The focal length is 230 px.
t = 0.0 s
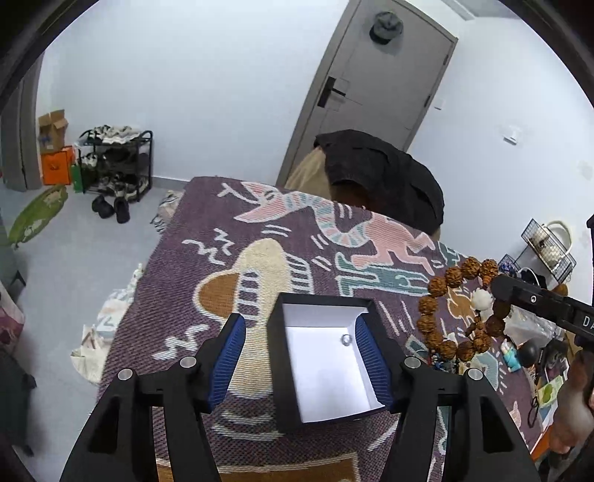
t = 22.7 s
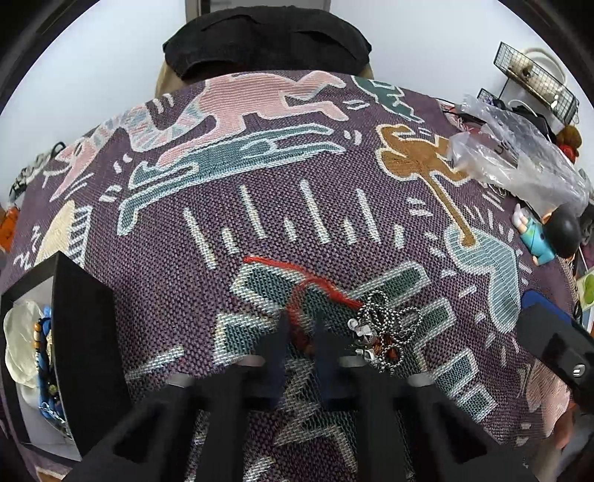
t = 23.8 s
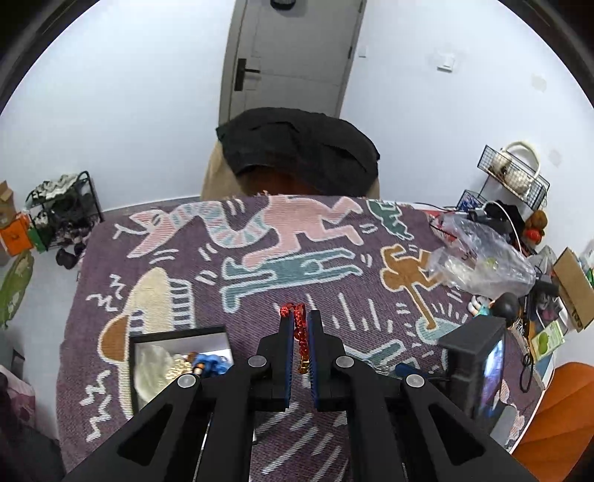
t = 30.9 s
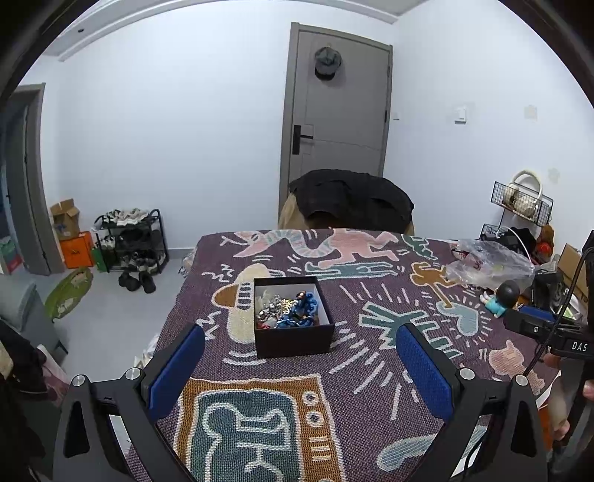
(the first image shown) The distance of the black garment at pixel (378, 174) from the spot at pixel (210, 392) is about 0.671 m.
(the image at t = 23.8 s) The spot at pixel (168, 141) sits 1.204 m from the camera.
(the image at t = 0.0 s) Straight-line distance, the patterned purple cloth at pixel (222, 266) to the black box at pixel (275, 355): 0.136 m.
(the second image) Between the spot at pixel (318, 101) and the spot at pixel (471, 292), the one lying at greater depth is the spot at pixel (318, 101).
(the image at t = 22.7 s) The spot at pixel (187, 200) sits 0.164 m from the camera.
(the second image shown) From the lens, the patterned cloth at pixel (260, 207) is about 0.165 m away.
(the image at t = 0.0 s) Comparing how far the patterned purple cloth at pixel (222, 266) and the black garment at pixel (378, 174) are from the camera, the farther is the black garment.
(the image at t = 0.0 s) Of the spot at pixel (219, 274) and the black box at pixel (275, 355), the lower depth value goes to the black box at pixel (275, 355).
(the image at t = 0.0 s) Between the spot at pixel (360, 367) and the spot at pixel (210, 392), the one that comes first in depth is the spot at pixel (210, 392).
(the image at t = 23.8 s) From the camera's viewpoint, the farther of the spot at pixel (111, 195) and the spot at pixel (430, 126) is the spot at pixel (111, 195).
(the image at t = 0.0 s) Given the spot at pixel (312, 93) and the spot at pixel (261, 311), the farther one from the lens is the spot at pixel (312, 93).
